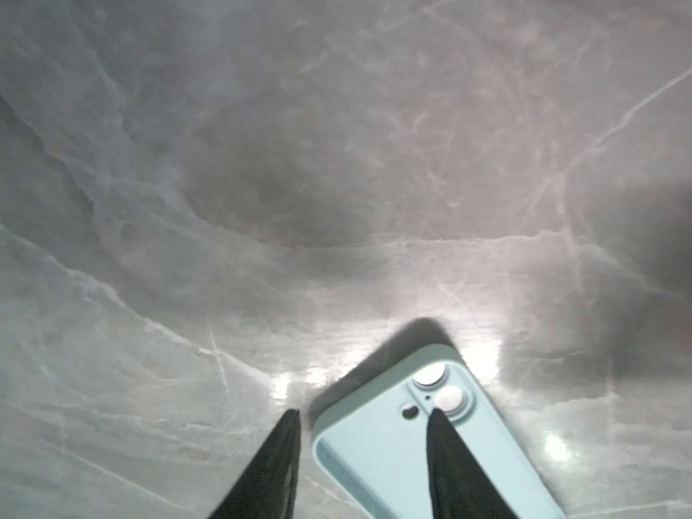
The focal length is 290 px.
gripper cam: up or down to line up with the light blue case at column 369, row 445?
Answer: Down
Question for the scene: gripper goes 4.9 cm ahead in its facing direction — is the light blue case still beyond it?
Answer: No
